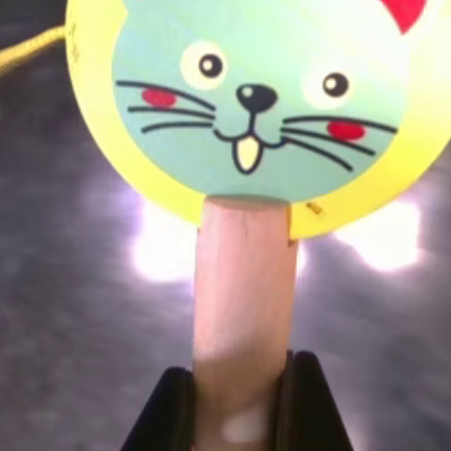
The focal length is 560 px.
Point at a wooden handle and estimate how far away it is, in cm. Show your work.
Position in the image: (246, 275)
Edge pixels: (194, 351), (284, 358)
Apparent size = sqrt((284 - 194)^2 + (358 - 351)^2) = 90 px
Physical size: about 1.4 cm
Distance = focal length * physical size / apparent size = 560 * 1.4 / 90 = 8.7 cm
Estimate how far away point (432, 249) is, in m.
0.24
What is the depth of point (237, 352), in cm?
8.5
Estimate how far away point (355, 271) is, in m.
0.25
